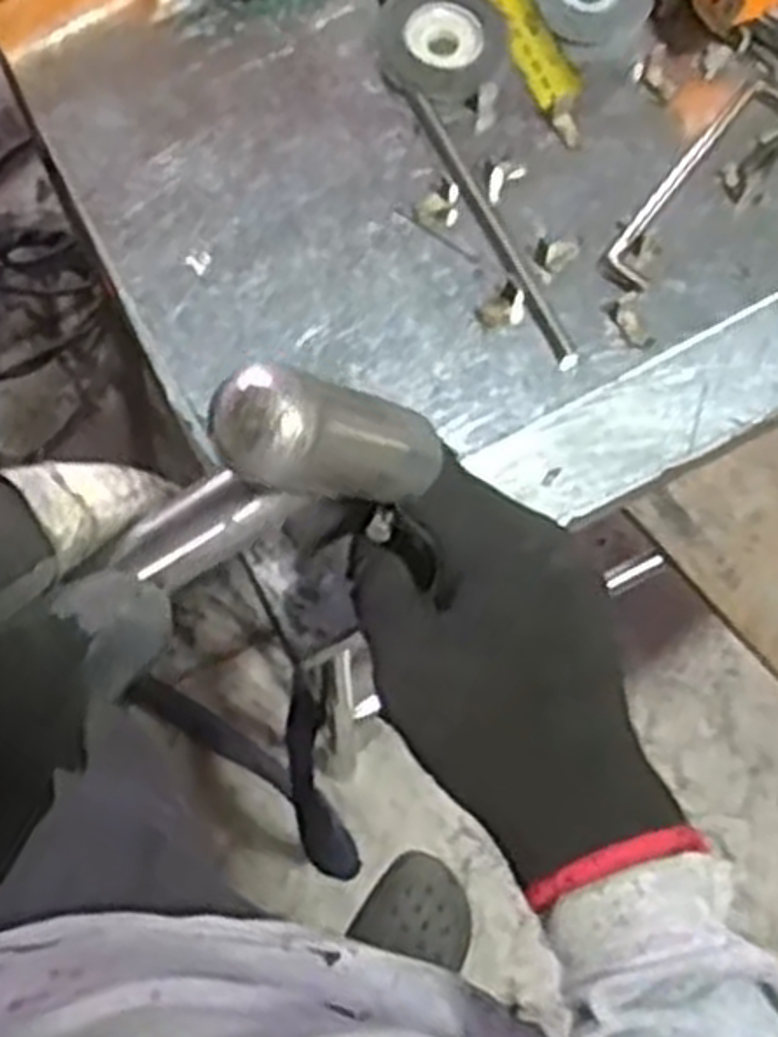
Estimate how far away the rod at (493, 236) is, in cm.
60.0
